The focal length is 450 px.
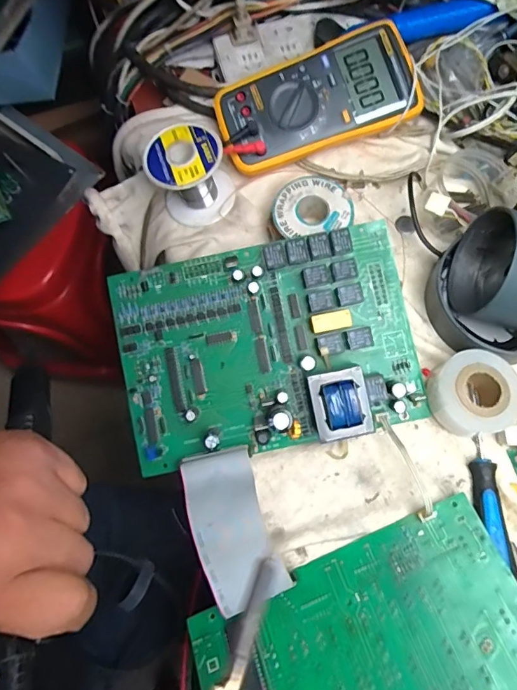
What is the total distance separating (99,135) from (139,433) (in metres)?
0.638

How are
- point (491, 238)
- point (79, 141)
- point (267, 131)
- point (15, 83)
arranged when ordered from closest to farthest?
1. point (491, 238)
2. point (267, 131)
3. point (15, 83)
4. point (79, 141)

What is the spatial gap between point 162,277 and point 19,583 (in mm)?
215

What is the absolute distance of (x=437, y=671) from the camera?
30.0 cm

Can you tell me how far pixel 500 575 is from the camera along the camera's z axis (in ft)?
1.007

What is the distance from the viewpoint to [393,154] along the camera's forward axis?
409 mm

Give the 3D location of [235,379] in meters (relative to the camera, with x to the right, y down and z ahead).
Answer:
(-0.017, 0.024, 0.361)

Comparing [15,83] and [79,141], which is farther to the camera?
[79,141]

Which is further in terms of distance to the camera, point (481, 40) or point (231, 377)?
point (481, 40)

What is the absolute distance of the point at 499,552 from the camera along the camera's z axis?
1.028 ft

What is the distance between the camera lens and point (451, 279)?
1.170 ft

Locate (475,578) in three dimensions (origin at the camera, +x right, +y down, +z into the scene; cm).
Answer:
(14.2, 14.9, 30.9)

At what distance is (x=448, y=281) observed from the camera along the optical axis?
1.173 ft

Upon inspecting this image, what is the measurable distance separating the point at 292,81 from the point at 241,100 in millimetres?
47

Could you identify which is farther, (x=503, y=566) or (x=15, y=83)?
(x=15, y=83)

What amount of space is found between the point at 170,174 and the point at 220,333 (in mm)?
134

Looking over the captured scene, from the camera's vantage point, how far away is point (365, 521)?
33.8cm

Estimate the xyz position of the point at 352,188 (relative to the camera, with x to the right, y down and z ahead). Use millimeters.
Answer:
(90, -151, 411)

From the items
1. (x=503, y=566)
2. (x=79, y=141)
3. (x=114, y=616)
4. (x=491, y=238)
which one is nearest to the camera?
(x=503, y=566)

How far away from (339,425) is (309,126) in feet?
0.840

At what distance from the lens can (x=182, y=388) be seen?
360 millimetres

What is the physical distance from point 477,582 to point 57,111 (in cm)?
84.5

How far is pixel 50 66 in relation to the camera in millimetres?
625
